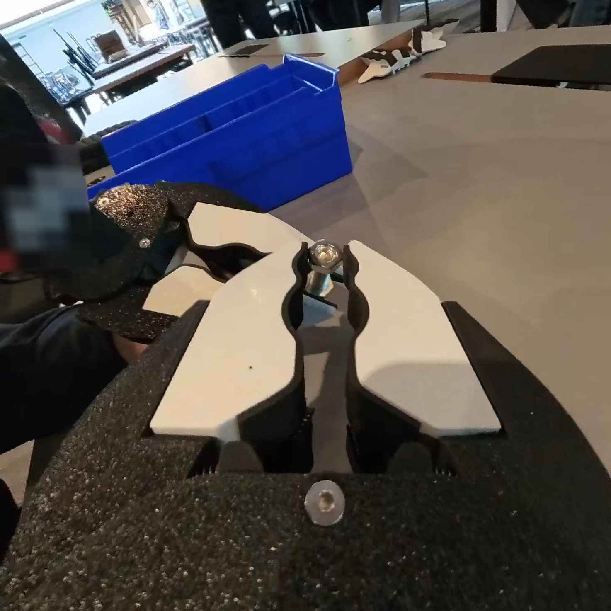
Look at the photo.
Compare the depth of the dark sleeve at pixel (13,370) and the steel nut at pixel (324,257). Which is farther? The dark sleeve.
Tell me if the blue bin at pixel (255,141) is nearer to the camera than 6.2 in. No.
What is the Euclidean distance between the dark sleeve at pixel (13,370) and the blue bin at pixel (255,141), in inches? 10.0 in.
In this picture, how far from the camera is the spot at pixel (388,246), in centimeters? 26.3 cm.
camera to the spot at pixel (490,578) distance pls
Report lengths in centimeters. 4.4 cm.
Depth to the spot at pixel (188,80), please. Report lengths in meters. 1.125 m.
